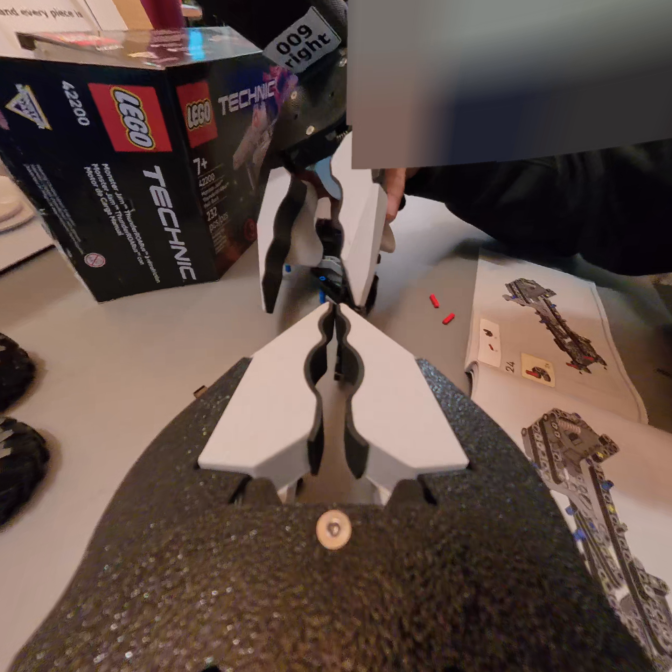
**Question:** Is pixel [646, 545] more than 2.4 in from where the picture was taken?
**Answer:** Yes

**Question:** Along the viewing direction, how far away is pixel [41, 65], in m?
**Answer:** 0.132 m

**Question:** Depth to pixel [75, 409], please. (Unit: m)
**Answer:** 0.168 m

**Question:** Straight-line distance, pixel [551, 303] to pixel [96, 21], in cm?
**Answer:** 46.1 cm

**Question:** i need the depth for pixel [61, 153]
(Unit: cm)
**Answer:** 15.5 cm

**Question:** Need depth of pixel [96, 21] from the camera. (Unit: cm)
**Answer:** 21.9 cm

